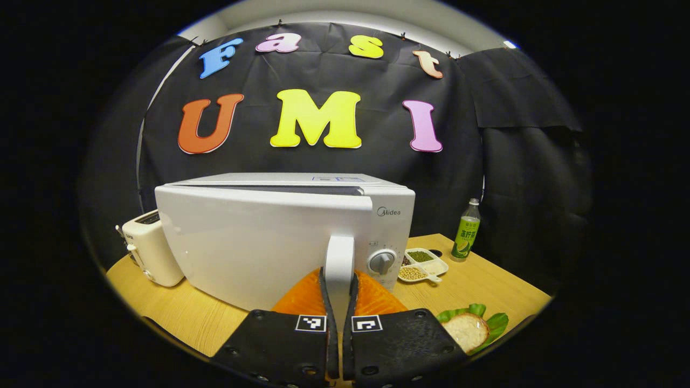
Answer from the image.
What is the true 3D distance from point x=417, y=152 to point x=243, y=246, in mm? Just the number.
704
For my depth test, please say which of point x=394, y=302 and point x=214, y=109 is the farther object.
point x=214, y=109
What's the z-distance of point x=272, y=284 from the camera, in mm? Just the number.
154
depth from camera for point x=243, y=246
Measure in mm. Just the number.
142
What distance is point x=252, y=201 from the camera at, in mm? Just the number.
131
